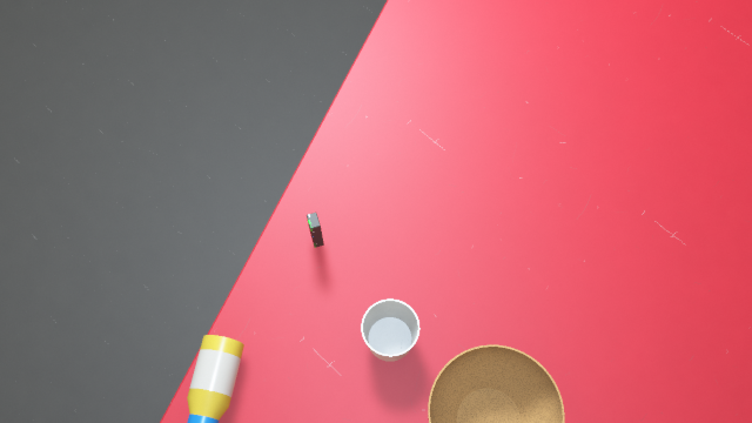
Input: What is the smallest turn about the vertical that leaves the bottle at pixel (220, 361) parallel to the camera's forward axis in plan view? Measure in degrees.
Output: ~11 degrees.
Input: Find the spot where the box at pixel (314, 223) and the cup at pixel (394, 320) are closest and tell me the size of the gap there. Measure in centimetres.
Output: ~9.8 cm.
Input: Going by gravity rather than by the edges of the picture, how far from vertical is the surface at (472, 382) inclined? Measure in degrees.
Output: ~45 degrees.
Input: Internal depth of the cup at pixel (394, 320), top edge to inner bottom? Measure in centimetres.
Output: ~4.5 cm.
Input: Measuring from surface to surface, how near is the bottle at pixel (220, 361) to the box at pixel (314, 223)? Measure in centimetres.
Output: ~13.1 cm.
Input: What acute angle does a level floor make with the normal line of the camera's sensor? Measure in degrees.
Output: ~67 degrees.
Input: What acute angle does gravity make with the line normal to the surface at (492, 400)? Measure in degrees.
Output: ~0 degrees.
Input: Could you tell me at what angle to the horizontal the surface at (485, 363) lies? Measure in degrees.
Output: ~58 degrees.
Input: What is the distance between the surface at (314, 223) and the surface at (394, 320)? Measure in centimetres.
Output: ~13.3 cm.
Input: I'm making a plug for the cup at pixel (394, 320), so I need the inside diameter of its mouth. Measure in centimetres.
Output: ~5.5 cm.
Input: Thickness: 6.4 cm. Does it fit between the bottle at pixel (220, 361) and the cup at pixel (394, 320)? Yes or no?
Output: Yes.
